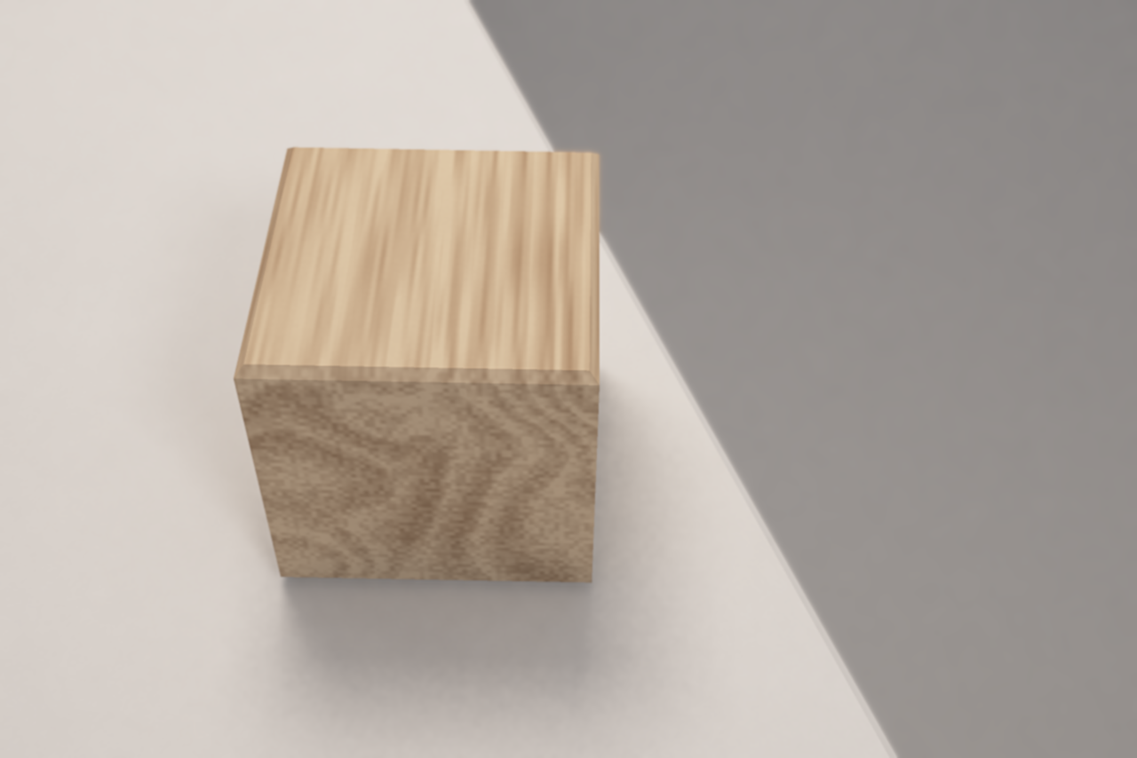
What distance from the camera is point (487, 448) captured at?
0.202 metres

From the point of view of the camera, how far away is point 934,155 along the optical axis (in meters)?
1.783

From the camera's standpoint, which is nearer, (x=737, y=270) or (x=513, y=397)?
(x=513, y=397)

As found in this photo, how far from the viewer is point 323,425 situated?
199mm

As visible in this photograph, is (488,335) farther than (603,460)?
No

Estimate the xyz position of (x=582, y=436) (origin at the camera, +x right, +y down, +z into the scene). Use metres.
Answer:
(0.002, 0.008, 0.199)

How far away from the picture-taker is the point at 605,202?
1717 millimetres

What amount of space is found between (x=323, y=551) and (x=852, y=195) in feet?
5.170

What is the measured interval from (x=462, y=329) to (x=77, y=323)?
0.334 feet

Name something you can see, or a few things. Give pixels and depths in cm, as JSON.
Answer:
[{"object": "block", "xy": [427, 365], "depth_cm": 19.2}]

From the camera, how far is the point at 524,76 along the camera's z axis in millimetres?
1885

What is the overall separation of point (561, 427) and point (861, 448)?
4.270ft

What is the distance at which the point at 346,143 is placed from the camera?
0.987ft

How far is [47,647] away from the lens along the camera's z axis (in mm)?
218

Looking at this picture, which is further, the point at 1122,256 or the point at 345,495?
the point at 1122,256

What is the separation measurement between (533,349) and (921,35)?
1.886 metres

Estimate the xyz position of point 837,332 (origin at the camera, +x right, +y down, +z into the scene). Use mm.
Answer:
(293, -51, 1575)

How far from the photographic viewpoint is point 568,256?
0.677 ft
